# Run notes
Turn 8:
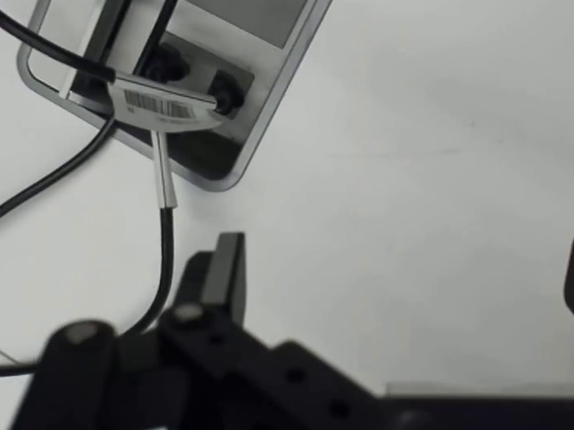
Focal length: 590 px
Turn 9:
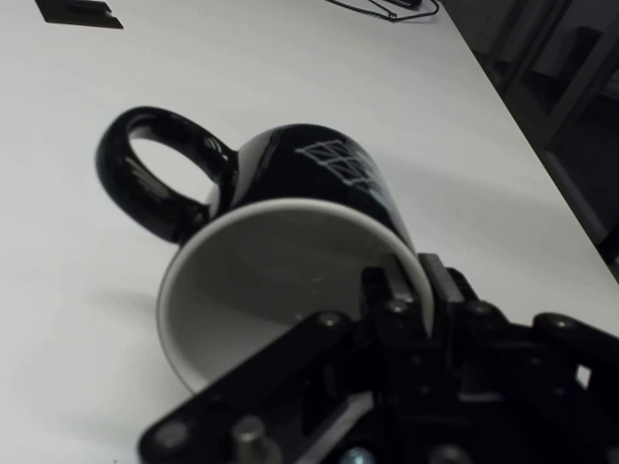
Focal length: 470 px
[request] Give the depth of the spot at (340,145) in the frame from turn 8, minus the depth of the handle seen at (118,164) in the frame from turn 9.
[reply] 172 mm
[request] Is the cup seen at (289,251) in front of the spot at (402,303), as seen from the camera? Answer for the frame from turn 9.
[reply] no
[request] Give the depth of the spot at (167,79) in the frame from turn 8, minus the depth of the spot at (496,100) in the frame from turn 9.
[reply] -375 mm
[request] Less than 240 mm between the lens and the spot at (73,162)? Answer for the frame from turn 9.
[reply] no
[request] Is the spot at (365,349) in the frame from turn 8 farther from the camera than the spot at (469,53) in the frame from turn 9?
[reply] no
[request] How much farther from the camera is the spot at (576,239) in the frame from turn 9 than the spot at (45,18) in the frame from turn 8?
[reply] 82 mm
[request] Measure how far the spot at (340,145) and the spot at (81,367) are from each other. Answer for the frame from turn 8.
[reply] approx. 246 mm
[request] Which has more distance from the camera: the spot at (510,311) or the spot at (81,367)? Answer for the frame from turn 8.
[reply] the spot at (510,311)
